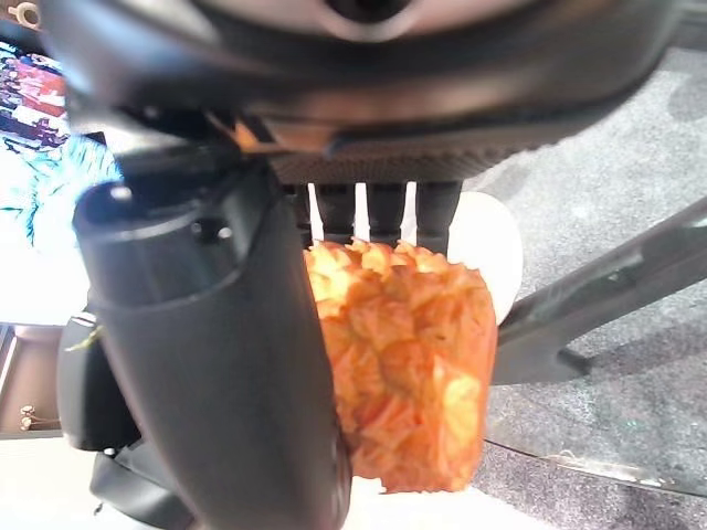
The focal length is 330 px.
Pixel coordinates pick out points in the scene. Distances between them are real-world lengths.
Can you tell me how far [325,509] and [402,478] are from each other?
0.080ft

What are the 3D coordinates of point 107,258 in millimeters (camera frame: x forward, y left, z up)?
(46, 33, 2)

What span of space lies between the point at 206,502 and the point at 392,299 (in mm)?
69

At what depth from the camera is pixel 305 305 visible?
6.6 cm

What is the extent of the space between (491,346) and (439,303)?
26 mm

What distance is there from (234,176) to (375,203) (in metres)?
0.090

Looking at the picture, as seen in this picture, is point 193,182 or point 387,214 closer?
point 193,182

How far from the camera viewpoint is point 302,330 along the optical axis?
0.064m

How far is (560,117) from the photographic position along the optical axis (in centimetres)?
5.3

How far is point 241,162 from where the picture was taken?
53 mm

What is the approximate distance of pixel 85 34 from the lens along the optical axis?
0.039 meters

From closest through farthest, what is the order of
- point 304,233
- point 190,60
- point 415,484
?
point 190,60, point 415,484, point 304,233

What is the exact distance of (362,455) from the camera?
0.295 feet

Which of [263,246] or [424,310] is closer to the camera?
[263,246]

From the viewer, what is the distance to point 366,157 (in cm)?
6.8

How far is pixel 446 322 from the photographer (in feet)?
0.340

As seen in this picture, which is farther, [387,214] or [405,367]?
[387,214]

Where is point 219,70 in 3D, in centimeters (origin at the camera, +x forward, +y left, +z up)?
(4.2, 1.7, 2.6)

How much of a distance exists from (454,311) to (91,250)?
93mm

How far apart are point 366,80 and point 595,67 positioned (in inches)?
1.22

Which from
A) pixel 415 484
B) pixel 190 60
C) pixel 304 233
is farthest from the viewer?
pixel 304 233

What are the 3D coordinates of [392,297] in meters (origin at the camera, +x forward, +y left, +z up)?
(0.106, -0.014, -0.007)

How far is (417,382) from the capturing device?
9.4cm
